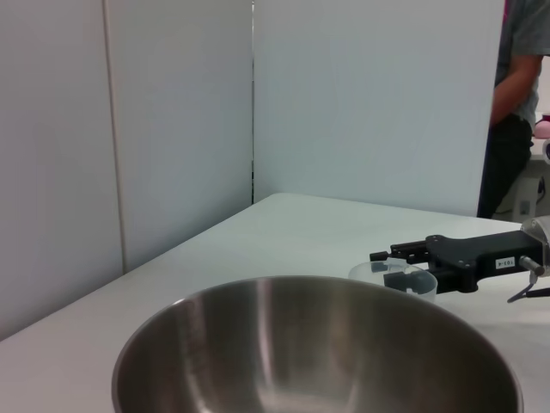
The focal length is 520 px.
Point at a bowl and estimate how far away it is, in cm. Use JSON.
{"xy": [319, 353], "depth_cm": 38.1}
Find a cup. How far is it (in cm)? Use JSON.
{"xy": [394, 276], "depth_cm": 46.5}
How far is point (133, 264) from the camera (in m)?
0.647
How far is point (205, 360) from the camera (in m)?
0.355
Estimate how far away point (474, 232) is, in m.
0.758
